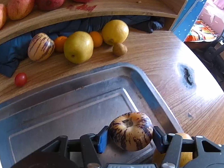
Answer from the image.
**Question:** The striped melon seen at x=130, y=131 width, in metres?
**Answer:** 0.05 metres

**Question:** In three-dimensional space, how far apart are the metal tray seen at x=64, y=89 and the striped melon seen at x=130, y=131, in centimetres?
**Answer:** 12 centimetres

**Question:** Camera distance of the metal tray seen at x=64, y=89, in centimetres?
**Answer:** 17 centimetres

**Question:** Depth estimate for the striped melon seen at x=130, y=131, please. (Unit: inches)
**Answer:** 5 inches

